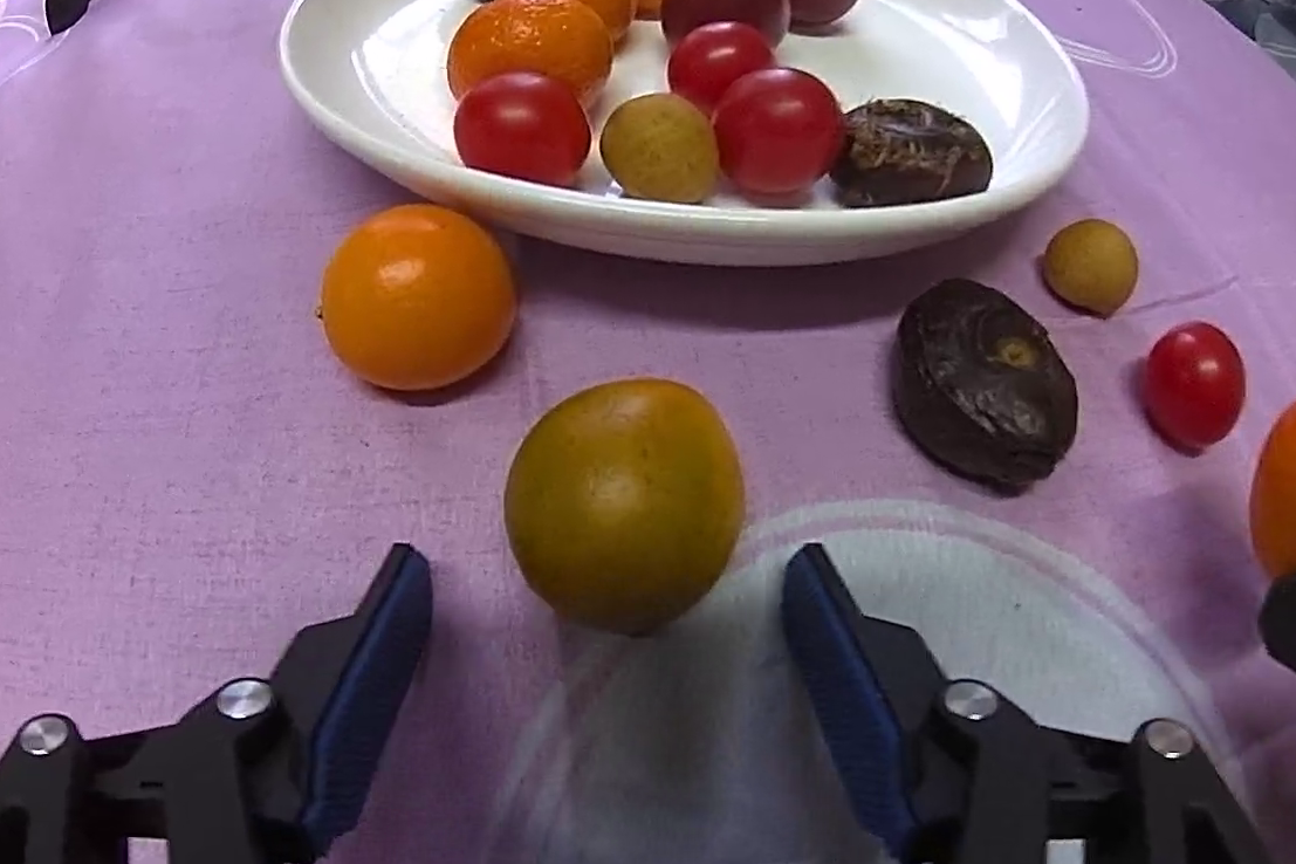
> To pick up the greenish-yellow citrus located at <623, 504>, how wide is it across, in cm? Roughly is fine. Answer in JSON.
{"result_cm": 4}
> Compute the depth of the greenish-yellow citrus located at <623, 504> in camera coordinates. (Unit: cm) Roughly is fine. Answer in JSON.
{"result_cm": 10}
